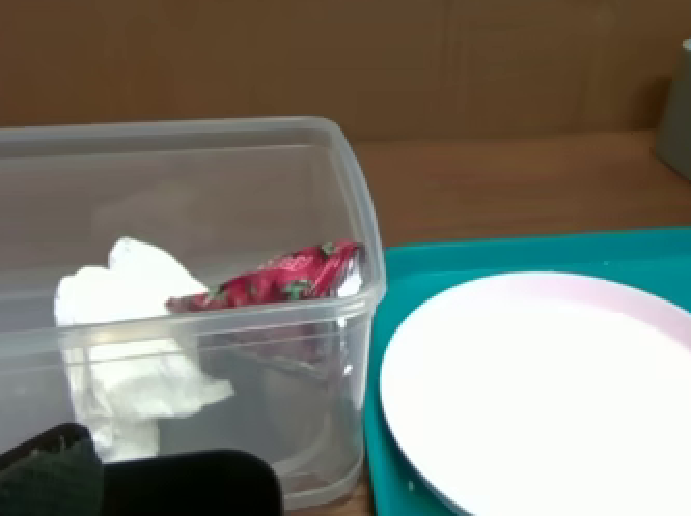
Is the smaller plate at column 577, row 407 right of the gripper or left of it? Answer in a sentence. To reach the smaller plate at column 577, row 407, the hand has to go right.
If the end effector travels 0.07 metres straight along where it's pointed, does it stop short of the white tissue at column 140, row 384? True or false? True.
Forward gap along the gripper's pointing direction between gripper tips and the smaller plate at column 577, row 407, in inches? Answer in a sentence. For the fingertips to be even with the smaller plate at column 577, row 407, the arm must advance 7.4 inches.
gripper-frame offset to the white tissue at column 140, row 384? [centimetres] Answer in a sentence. The TCP reaches the white tissue at column 140, row 384 after a tool-frame translation of 10.1 centimetres to the left, 8.4 centimetres down and 11.8 centimetres forward.
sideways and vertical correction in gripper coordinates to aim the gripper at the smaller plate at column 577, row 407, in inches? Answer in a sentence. In gripper coordinates, pointing the fingers straight at the smaller plate at column 577, row 407 calls for a shift of 2.9 inches to the right and 6.1 inches down.
